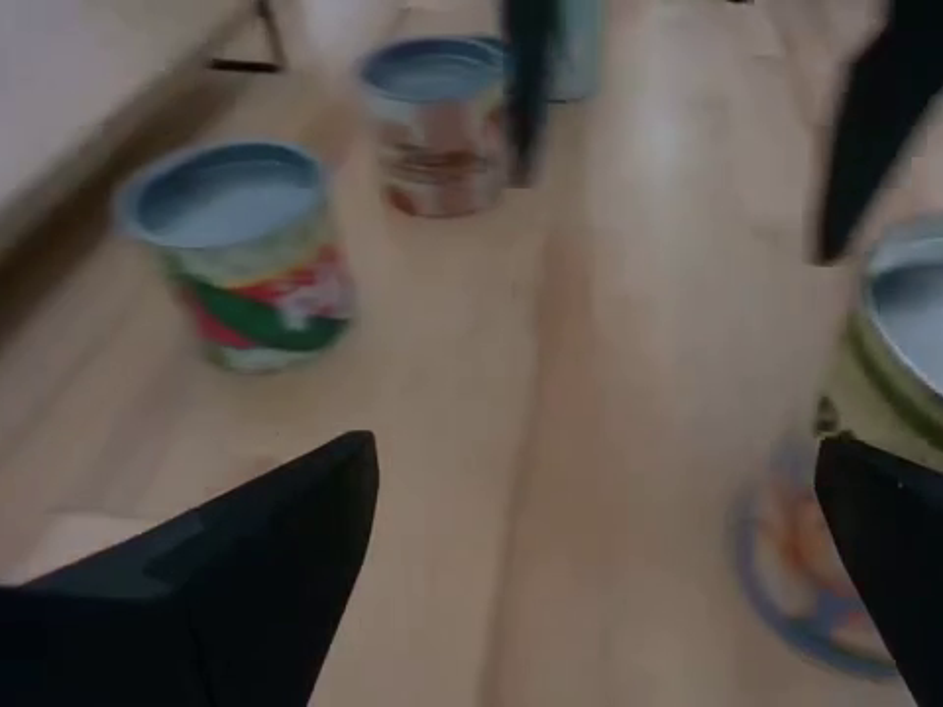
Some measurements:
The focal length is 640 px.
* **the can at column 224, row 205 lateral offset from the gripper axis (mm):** 125 to the left
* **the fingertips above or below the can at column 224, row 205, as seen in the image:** below
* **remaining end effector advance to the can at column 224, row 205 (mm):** 127
